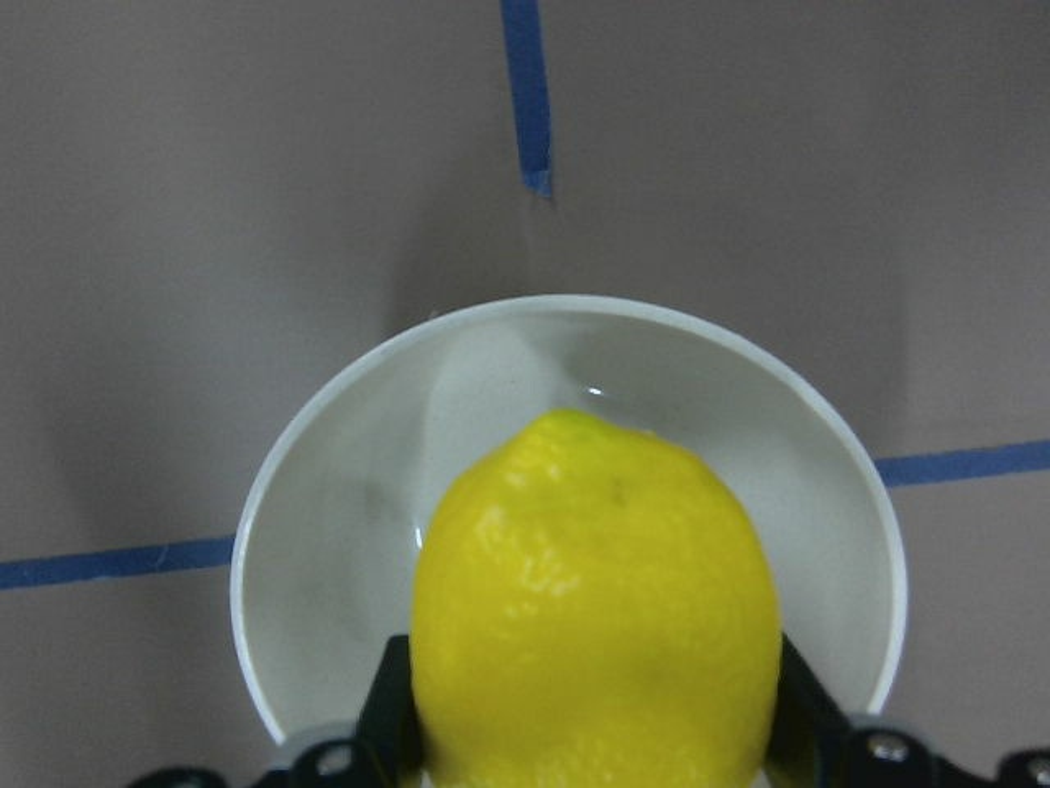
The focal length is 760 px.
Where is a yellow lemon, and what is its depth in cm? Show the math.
Pixel: (596, 619)
Endpoints: (414, 599), (775, 599)
Span in the image = 775 - 414 = 361 px
Actual span ≈ 6.7 cm
Distance from the camera = focal length · actual span / span in the image = 760 · 6.7 / 361 = 14.1 cm
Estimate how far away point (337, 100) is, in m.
0.209
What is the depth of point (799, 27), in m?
0.201
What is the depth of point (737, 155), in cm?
21.0
